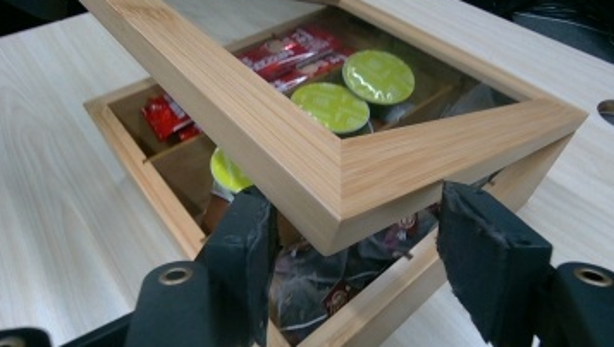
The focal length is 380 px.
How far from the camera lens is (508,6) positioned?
166.1 centimetres

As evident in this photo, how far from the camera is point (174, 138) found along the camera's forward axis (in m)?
0.252

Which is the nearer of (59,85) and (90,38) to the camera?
(59,85)

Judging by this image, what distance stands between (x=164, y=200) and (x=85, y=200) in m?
0.141

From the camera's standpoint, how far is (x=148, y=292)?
0.061 metres

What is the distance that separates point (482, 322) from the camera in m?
0.073

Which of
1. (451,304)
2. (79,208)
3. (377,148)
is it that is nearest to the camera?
(377,148)

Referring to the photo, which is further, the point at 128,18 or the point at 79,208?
the point at 79,208

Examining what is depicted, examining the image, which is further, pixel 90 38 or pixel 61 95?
pixel 90 38

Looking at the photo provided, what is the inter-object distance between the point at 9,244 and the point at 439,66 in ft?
1.102

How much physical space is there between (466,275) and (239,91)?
0.257ft

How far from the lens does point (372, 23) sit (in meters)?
0.322

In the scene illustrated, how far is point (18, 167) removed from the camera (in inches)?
12.71

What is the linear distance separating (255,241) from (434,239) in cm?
12.7

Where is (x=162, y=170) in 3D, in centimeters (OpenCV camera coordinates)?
(-8.6, -0.1, 22.7)

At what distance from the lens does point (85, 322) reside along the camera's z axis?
233mm

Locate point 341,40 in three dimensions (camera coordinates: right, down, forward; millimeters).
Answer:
(28, -107, 303)

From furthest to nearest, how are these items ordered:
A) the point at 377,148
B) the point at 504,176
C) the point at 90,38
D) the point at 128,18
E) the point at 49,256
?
the point at 90,38, the point at 49,256, the point at 504,176, the point at 128,18, the point at 377,148

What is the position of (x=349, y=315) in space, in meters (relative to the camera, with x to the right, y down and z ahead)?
(0.018, 0.060, 0.154)

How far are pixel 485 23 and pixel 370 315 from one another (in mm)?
457

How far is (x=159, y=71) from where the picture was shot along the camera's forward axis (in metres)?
0.130

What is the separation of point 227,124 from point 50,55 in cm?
44.9

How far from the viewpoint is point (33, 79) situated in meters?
0.408
